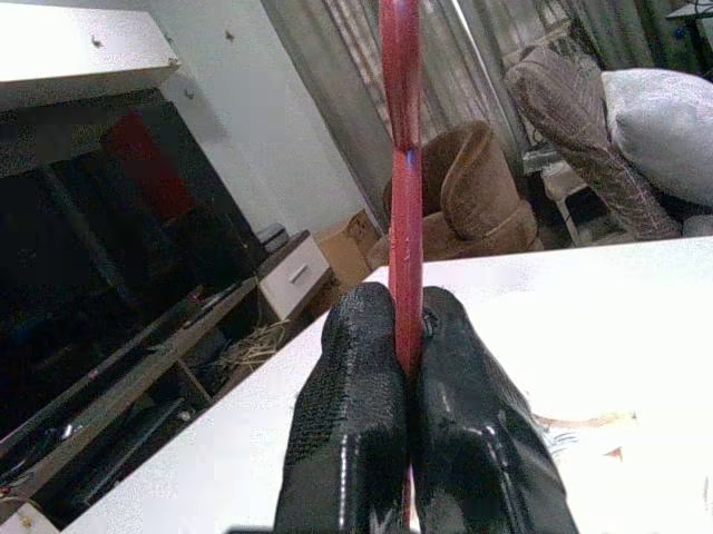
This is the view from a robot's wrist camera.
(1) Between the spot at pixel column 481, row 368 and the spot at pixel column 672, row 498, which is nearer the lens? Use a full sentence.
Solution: Of the spot at pixel column 672, row 498 and the spot at pixel column 481, row 368, the shallower in depth is the spot at pixel column 481, row 368.
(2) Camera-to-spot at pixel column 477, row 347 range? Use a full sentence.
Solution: The z-distance from the camera to the spot at pixel column 477, row 347 is 70 mm.
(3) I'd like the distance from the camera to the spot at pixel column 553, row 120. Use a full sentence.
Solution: From the viewpoint of this photo, the spot at pixel column 553, row 120 is 787 mm away.
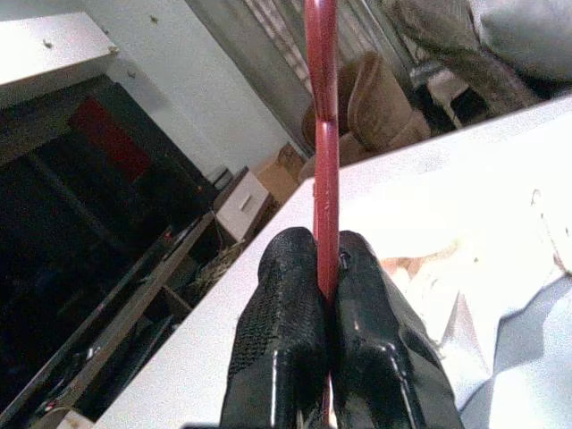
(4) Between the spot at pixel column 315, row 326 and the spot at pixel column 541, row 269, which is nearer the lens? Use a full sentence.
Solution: Of the spot at pixel column 541, row 269 and the spot at pixel column 315, row 326, the shallower in depth is the spot at pixel column 315, row 326.
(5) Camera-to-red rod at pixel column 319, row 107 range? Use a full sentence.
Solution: The z-distance from the camera to the red rod at pixel column 319, row 107 is 66 mm.
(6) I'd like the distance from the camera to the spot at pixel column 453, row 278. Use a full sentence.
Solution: From the viewpoint of this photo, the spot at pixel column 453, row 278 is 244 mm away.
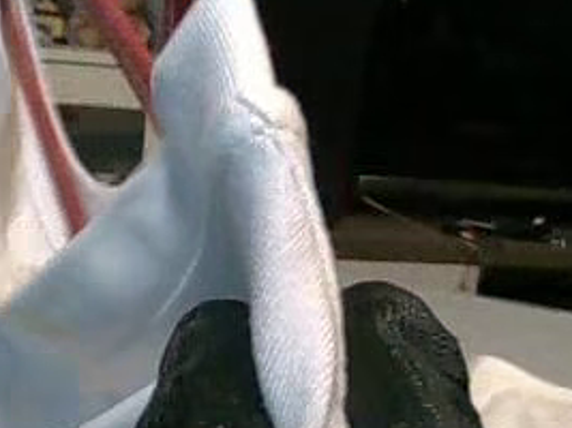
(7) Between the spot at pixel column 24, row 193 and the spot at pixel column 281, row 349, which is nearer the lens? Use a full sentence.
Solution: Of the spot at pixel column 281, row 349 and the spot at pixel column 24, row 193, the shallower in depth is the spot at pixel column 281, row 349.
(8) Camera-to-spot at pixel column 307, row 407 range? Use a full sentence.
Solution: The z-distance from the camera to the spot at pixel column 307, row 407 is 68 mm.
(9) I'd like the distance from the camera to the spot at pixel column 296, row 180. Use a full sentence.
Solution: From the viewpoint of this photo, the spot at pixel column 296, row 180 is 79 mm away.
